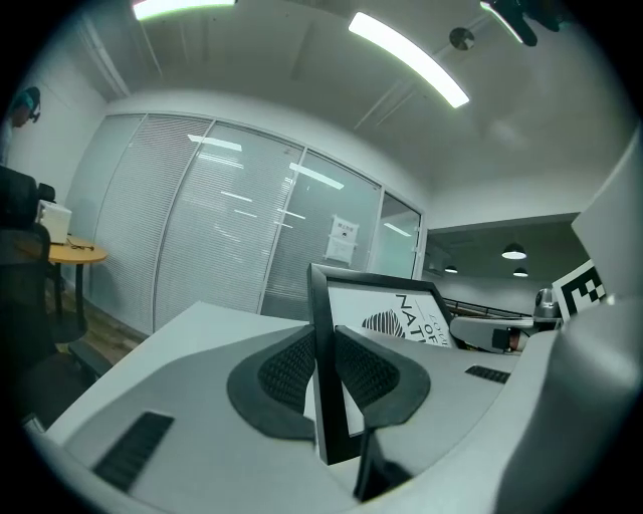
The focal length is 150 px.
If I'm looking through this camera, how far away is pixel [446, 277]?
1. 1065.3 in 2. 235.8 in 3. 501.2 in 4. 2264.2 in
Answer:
2
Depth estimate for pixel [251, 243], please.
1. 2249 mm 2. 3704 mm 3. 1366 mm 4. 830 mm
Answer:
3
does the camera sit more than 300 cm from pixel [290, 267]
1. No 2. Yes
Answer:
1
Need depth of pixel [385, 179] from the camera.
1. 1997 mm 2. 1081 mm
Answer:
1
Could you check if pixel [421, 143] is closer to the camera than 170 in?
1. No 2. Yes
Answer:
2
